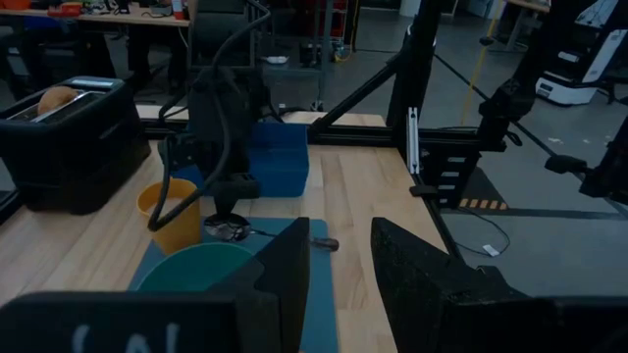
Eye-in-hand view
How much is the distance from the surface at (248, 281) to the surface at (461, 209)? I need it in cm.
Approx. 224.3 cm.
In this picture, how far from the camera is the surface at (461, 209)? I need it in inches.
Approx. 81.8 in.
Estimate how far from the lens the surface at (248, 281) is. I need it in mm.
Approx. 63 mm.
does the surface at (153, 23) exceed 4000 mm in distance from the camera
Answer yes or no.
No.
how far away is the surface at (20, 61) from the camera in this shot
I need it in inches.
Approx. 102.7 in.
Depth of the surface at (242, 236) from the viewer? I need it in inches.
Approx. 19.9 in.
